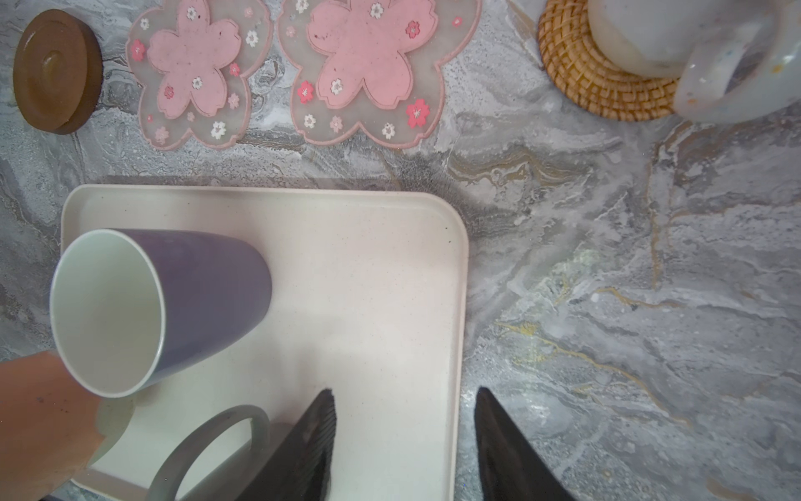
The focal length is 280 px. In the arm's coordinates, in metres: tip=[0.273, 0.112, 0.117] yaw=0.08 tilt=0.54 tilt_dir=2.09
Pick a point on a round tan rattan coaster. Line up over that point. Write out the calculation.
Round tan rattan coaster: pixel (615, 94)
Going straight down, the gripper lands at: (436, 325)
Error right in the image ≈ 0.106 m
Error up in the image ≈ 0.132 m
Image right, in the arm's axes = (cos(yaw), sin(yaw)) = (cos(0.08), sin(0.08)) = (0.997, 0.080)
Image up, in the arm's axes = (-sin(yaw), cos(yaw)) = (-0.080, 0.997)
Move = error right × image right + error up × image up = 0.106 × (0.997, 0.080) + 0.132 × (-0.080, 0.997) = (0.095, 0.140) m
Target = tip + move = (0.273, 0.112) + (0.095, 0.140) = (0.368, 0.252) m
Distance to move = √(0.095² + 0.140²) = 0.169 m
Lined up before the move (within 0.02 m)? 0.169 ≥ 0.02, so no
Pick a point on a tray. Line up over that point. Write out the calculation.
Tray: pixel (360, 329)
Going straight down, the gripper lands at: (436, 325)
Error right in the image ≈ -0.057 m
Error up in the image ≈ -0.006 m
Image right, in the arm's axes = (cos(yaw), sin(yaw)) = (cos(0.08), sin(0.08)) = (0.997, 0.080)
Image up, in the arm's axes = (-sin(yaw), cos(yaw)) = (-0.080, 0.997)
Move = error right × image right + error up × image up = -0.057 × (0.997, 0.080) + (-0.006) × (-0.080, 0.997) = (-0.056, -0.011) m
Target = tip + move = (0.273, 0.112) + (-0.056, -0.011) = (0.217, 0.101) m
Distance to move = √((-0.056)² + (-0.011)²) = 0.057 m
Lined up before the move (within 0.02 m)? 0.057 ≥ 0.02, so no
